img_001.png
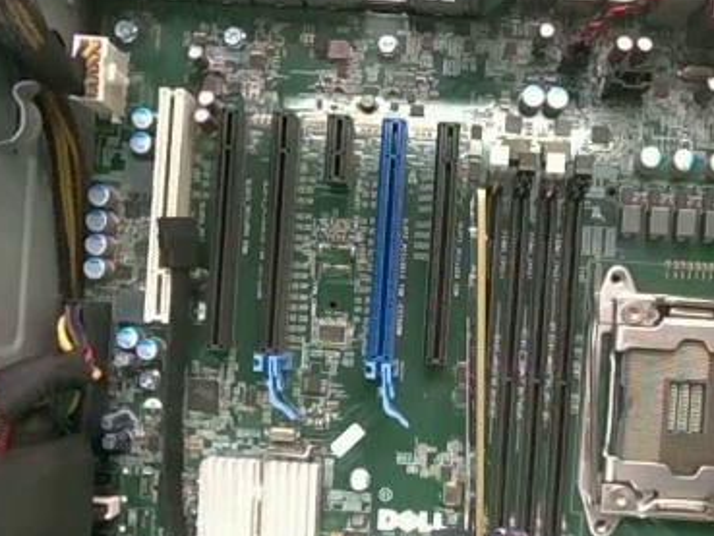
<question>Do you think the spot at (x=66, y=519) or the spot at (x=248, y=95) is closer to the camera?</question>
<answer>the spot at (x=66, y=519)</answer>
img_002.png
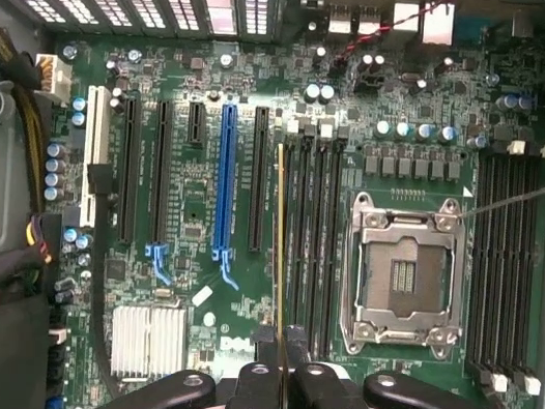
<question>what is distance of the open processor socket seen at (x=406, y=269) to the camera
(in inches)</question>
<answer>10.2 inches</answer>
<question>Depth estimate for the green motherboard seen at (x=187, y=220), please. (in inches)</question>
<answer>10.1 inches</answer>
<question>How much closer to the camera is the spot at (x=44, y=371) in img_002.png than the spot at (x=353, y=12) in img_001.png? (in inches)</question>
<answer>2.8 inches</answer>
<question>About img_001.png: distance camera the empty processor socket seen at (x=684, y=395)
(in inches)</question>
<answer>10.7 inches</answer>
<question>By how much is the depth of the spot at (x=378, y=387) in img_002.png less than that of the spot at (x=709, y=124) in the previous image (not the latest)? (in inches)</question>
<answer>7.1 inches</answer>
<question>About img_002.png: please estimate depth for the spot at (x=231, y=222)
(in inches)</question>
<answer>10.1 inches</answer>
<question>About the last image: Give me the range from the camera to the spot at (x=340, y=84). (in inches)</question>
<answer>10.3 inches</answer>
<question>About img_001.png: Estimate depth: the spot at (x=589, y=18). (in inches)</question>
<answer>11.3 inches</answer>
